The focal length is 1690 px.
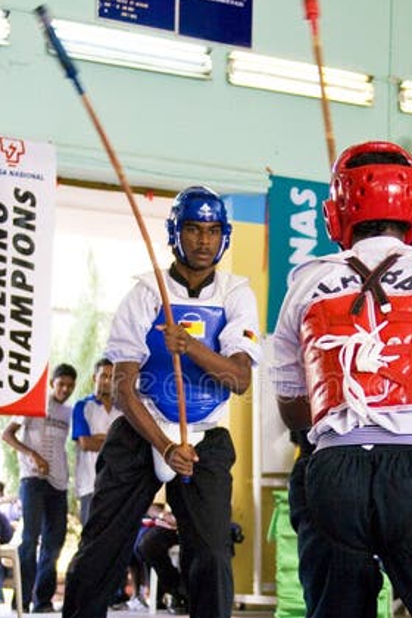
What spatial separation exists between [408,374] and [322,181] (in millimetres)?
9545

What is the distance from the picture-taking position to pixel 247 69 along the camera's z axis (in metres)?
12.8

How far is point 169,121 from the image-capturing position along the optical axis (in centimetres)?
1246

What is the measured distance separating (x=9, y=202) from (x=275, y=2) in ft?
9.19

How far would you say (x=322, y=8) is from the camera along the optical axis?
13.3 m

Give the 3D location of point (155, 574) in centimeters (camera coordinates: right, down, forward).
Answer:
(-38, 200, 1267)

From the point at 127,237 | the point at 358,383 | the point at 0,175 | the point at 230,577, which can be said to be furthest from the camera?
the point at 127,237

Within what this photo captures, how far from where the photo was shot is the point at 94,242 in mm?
17472

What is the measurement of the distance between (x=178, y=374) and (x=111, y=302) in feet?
51.2

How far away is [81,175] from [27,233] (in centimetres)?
86

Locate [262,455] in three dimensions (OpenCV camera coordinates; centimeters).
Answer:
(43, 110, 1266)

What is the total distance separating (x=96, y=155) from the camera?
39.3ft

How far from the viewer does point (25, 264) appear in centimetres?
1162

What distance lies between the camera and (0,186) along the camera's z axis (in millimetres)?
11563

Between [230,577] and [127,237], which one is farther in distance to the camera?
[127,237]

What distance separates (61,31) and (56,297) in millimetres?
9911

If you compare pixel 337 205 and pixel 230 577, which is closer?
pixel 337 205

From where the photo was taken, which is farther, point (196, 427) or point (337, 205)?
point (196, 427)

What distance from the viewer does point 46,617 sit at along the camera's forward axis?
463 inches

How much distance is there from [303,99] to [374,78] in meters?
0.66

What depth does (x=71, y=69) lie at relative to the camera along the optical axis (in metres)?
6.12

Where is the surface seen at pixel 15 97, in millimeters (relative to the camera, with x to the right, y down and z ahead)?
(-1317, -1459, 11796)

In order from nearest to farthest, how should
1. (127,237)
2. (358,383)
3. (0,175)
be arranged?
(358,383) < (0,175) < (127,237)
